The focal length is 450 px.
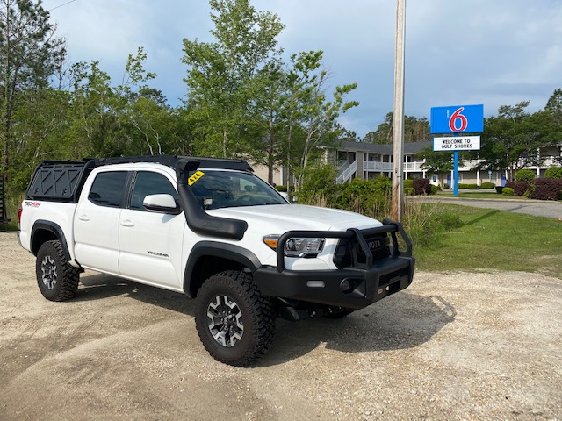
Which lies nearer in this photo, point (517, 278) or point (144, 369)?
point (144, 369)

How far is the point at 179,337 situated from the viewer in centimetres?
466

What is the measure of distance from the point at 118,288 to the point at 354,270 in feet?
14.3

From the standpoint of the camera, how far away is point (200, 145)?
2311cm

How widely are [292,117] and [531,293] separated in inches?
692

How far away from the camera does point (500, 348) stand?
14.2 ft

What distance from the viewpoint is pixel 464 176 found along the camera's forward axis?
68.4m

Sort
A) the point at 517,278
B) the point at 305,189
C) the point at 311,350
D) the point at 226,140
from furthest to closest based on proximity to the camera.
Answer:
the point at 226,140, the point at 305,189, the point at 517,278, the point at 311,350

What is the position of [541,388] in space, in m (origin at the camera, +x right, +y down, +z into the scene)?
(2.04, 1.39, 3.51)

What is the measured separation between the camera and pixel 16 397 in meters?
3.39

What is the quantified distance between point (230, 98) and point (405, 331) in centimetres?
1665

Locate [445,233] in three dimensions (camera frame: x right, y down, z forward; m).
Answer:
(4.48, 0.63, 12.20)

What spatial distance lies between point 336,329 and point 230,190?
1.91 m

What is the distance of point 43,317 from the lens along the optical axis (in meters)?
5.28

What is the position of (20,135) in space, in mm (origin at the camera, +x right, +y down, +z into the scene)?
(-13562, -3911, 23375)

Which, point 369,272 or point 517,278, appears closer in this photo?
point 369,272

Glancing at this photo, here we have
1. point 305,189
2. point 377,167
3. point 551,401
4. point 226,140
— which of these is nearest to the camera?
point 551,401

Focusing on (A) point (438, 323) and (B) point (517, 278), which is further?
(B) point (517, 278)

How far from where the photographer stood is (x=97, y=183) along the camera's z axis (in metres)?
5.47

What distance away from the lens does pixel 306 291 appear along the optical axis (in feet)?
11.6

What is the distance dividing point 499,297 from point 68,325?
548cm

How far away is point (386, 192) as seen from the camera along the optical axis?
12.6m

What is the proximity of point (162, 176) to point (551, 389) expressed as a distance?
3984mm
